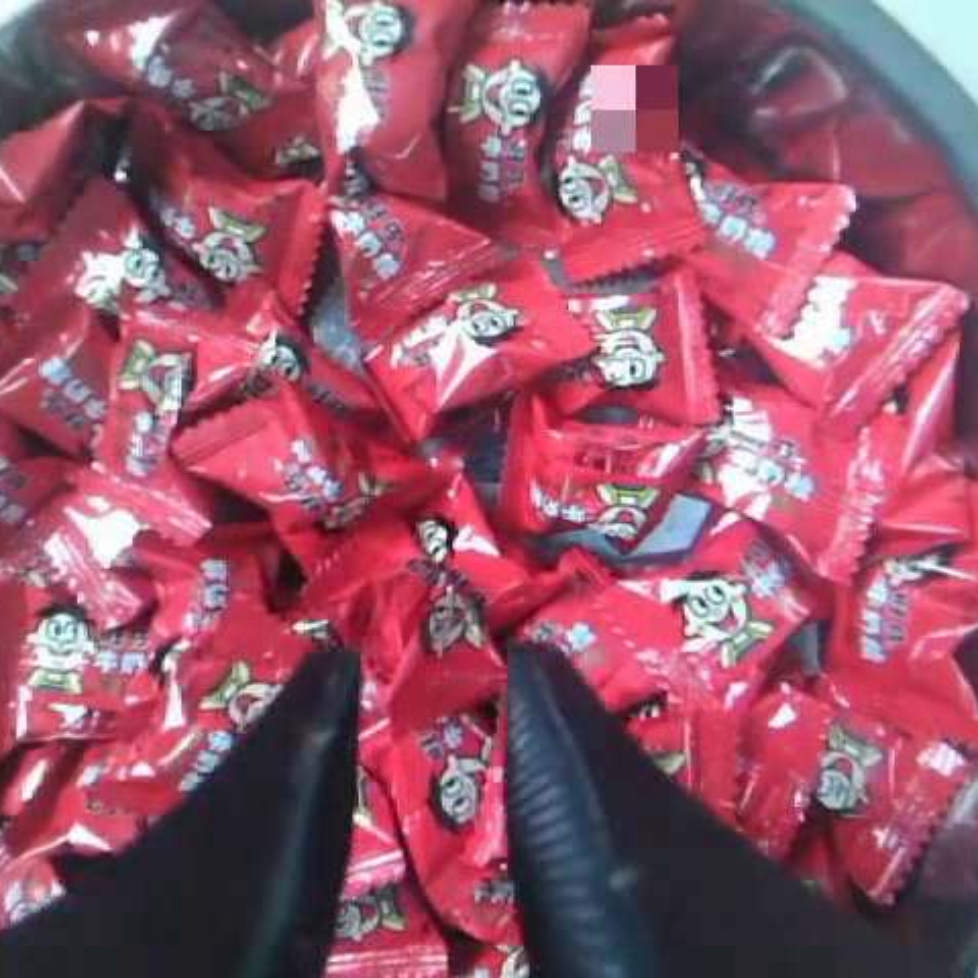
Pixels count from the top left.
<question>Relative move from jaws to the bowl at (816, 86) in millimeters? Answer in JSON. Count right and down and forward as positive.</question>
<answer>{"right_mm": 64, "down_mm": -69, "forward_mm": 75}</answer>
